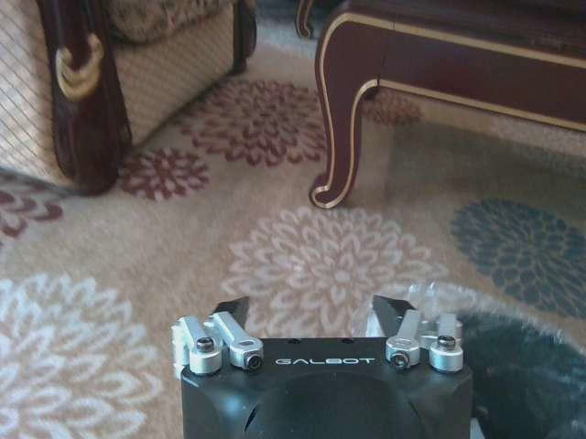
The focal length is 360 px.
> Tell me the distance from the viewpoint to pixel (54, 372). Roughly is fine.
The photo places pixel (54, 372) at a depth of 52 cm.
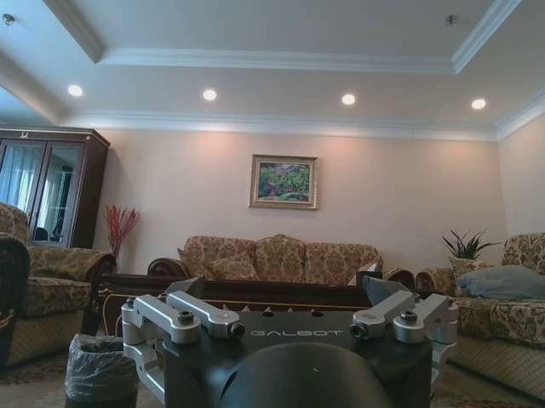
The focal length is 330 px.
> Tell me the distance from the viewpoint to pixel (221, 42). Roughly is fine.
The photo places pixel (221, 42) at a depth of 308 cm.
